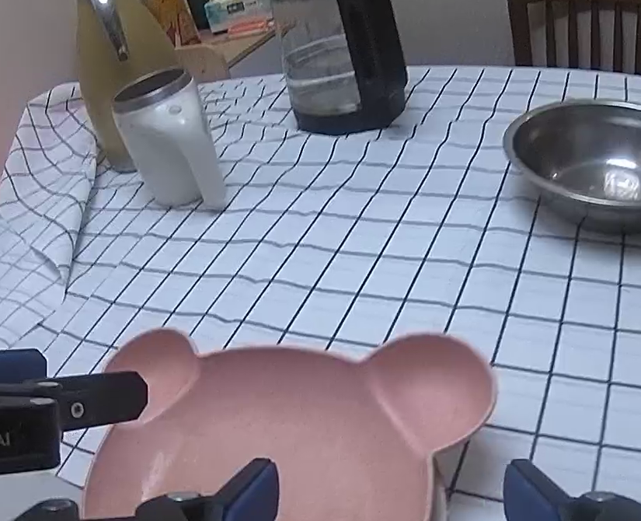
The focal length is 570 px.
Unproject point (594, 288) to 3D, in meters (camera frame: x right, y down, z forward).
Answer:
(0.194, 0.017, 0.379)

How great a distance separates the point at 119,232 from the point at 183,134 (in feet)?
0.47

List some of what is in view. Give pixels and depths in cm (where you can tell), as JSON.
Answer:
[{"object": "pink bear-shaped plate", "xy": [289, 467]}, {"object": "steel bowl", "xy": [611, 164], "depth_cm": 49.0}]

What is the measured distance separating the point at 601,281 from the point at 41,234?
0.56 metres

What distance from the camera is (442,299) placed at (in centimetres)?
40.7

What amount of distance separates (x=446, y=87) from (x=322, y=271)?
0.36m

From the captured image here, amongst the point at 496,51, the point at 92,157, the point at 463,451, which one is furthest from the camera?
the point at 496,51

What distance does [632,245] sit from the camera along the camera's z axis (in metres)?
0.41

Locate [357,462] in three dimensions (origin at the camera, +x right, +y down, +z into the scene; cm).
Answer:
(1.8, 10.4, 28.7)

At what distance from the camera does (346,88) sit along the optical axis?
0.62m

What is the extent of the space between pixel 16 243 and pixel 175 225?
213mm

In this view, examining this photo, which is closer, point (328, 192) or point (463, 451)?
point (463, 451)

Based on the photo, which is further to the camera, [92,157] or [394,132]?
[92,157]

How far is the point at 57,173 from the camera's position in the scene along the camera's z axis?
0.75m

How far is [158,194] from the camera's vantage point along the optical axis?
2.007ft

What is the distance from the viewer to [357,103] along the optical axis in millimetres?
629

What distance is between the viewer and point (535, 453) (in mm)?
292

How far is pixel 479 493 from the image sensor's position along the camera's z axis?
283mm
